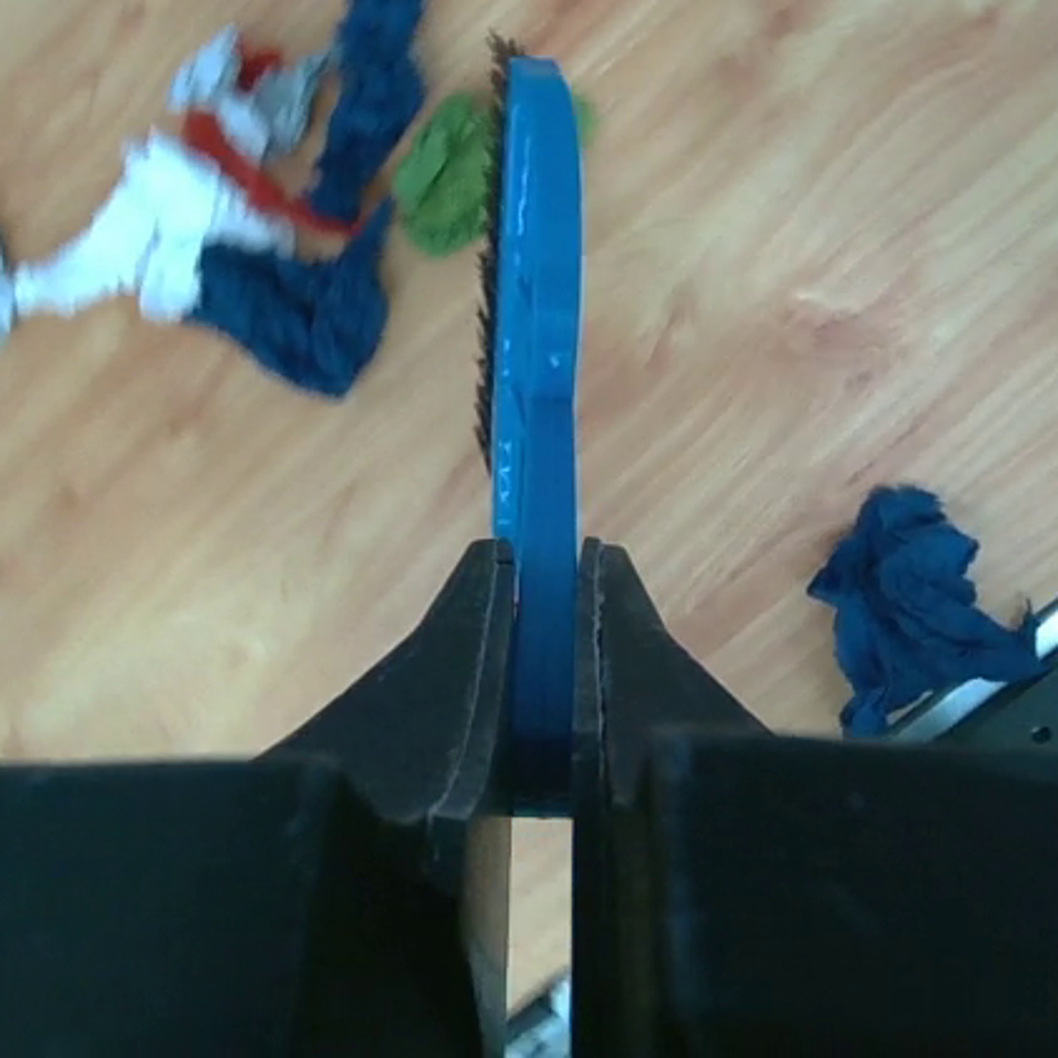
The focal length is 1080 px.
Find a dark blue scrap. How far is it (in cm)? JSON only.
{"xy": [916, 638], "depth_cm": 34.9}
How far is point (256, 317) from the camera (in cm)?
37.0
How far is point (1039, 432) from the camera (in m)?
0.347
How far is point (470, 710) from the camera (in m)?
0.087
